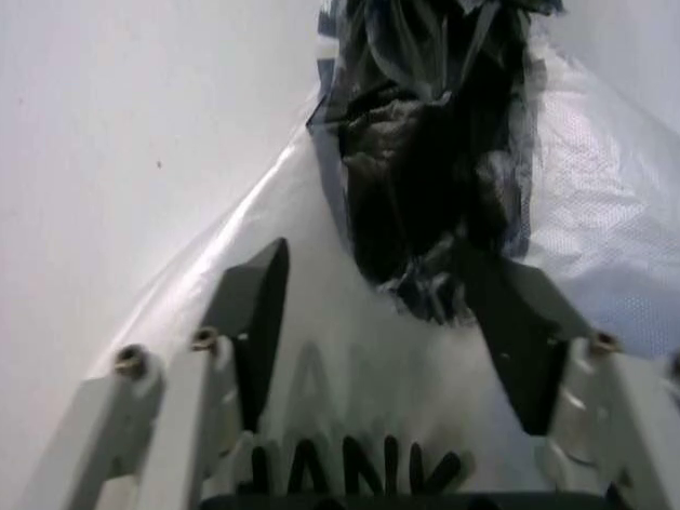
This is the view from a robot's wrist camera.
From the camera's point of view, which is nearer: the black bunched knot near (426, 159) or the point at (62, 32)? The black bunched knot near (426, 159) is nearer the lens.
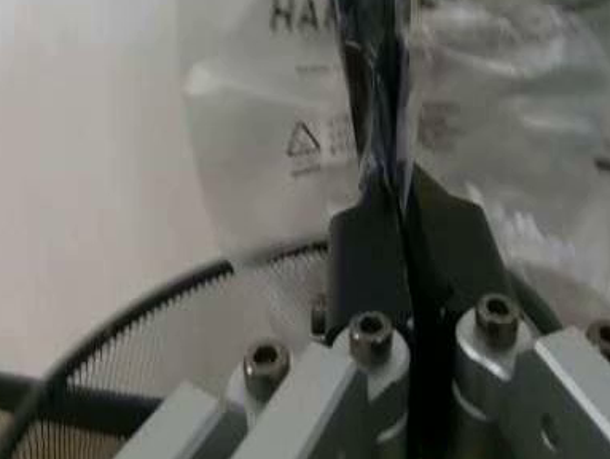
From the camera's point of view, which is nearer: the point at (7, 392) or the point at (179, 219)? The point at (179, 219) is nearer the lens.
